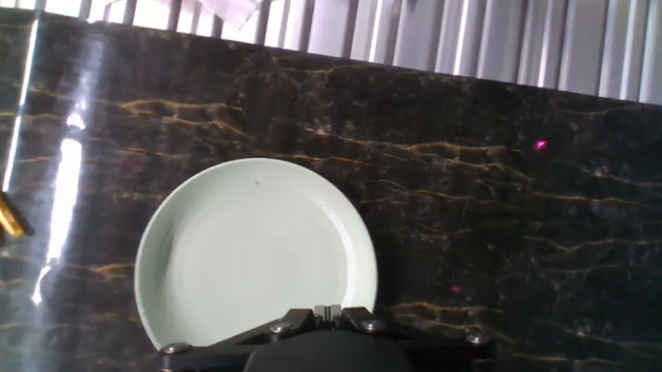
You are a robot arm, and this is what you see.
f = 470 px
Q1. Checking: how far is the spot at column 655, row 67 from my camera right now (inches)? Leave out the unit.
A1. 17.4

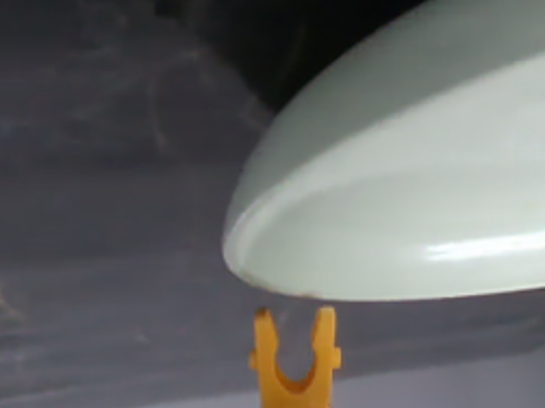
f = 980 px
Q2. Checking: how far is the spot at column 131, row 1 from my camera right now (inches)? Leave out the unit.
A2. 6.3

